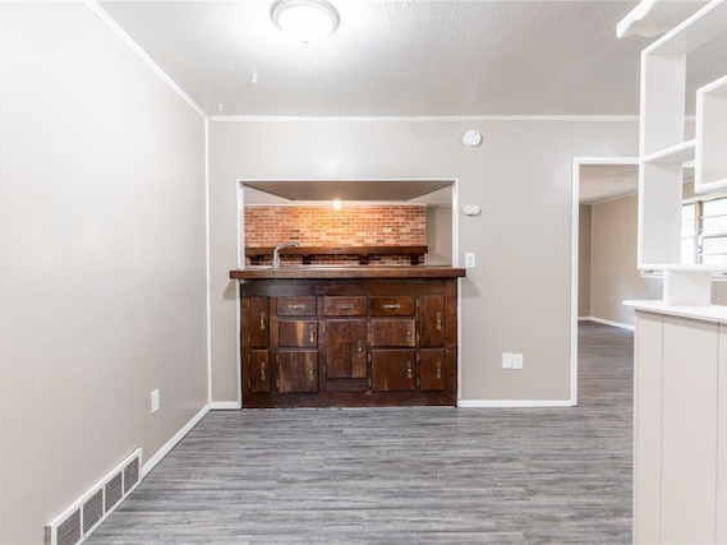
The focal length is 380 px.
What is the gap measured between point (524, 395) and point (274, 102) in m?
2.92

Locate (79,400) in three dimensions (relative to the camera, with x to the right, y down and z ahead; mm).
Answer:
(-1170, 526, 1548)

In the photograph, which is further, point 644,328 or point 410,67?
point 410,67

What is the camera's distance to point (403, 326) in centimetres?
295

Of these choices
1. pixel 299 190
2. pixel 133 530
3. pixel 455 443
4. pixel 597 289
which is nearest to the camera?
pixel 133 530

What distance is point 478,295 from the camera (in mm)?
3033

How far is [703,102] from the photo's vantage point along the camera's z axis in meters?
1.07

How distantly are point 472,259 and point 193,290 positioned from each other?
2.11 metres

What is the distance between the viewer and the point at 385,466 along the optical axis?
212 cm

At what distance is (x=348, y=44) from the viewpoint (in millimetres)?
1928

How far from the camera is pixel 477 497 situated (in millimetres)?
1852

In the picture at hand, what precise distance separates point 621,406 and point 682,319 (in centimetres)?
233

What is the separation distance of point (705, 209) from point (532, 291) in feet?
13.4

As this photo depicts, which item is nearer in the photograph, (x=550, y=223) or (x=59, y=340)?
(x=59, y=340)

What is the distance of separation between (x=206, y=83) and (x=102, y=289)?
1.44 meters

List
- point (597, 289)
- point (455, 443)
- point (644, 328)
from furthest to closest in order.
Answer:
point (597, 289), point (455, 443), point (644, 328)

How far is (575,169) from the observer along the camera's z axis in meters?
3.01

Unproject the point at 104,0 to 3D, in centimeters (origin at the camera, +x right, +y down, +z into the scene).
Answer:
(-111, -116, 160)

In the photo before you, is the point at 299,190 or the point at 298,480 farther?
the point at 299,190

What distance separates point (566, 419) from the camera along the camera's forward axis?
110 inches

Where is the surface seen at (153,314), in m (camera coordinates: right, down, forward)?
(-1.18, 0.24, 2.11)

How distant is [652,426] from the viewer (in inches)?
50.7

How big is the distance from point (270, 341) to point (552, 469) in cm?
203
